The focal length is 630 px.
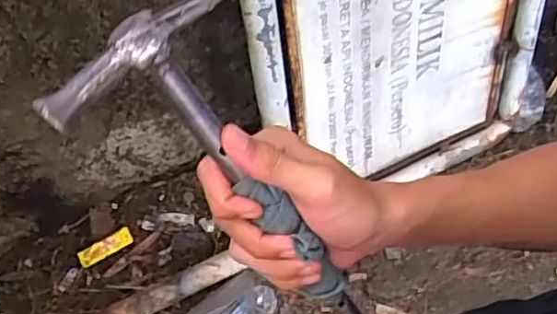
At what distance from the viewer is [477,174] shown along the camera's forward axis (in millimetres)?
429

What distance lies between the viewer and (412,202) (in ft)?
1.270

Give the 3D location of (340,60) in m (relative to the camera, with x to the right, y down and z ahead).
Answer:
(0.118, -0.185, 1.204)

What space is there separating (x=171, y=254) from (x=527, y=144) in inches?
38.18

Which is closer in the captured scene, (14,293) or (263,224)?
(263,224)

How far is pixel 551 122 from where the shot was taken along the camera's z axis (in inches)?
66.29

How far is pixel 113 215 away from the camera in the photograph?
1444 millimetres

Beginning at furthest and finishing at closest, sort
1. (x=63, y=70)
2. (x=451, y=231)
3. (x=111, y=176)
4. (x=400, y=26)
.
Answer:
(x=111, y=176) > (x=400, y=26) > (x=63, y=70) > (x=451, y=231)

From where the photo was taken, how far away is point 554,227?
1.455 ft

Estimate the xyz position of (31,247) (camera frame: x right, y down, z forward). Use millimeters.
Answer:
(-561, 205, 1428)

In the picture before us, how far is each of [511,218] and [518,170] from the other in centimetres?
3.6

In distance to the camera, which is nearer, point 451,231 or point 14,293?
point 451,231

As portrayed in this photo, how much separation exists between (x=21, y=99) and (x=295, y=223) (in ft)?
2.884

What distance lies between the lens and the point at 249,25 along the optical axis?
3.379 ft

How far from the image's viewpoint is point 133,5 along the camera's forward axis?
1.048 m

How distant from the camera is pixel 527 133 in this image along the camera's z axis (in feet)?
5.437

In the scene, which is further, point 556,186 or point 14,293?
point 14,293

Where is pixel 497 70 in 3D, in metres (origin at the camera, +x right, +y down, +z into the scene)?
(0.499, -0.197, 1.430)

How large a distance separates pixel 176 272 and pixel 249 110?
15.77 inches

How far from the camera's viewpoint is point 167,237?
143.8 cm

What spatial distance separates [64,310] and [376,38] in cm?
88.1

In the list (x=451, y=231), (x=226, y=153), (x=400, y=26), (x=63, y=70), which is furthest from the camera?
(x=400, y=26)

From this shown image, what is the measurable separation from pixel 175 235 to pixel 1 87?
0.544 metres
